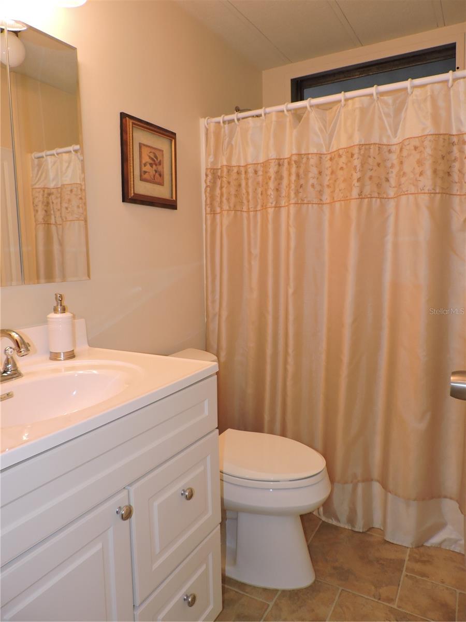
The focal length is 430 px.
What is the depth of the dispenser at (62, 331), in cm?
130.7
